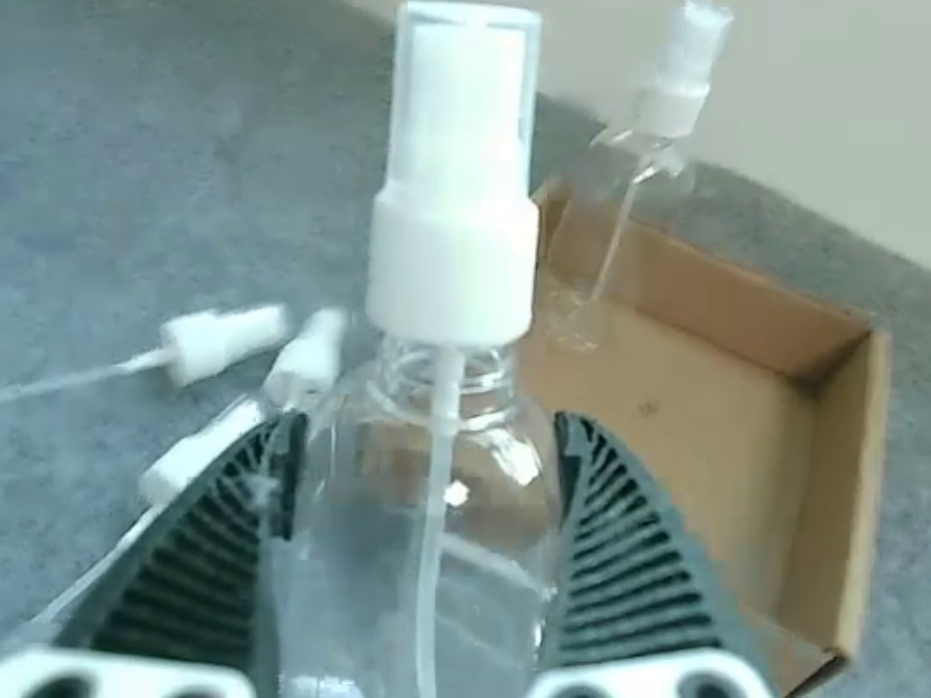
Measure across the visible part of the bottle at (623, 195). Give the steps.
Actual size ≈ 14.8 cm
Opposite edges: (553, 337), (719, 5)
Size in the image = √((719 - 553)² + (337 - 5)²) = 371 px
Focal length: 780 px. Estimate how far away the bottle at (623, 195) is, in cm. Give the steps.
Distance = focal length · actual size / size in the image = 780 · 14.8 / 371 = 31.1 cm
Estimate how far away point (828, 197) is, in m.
0.459
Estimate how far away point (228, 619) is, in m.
0.084
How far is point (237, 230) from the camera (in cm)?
35.5
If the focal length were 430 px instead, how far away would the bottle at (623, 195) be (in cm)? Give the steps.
Distance = focal length · actual size / size in the image = 430 · 14.8 / 371 = 17.2 cm
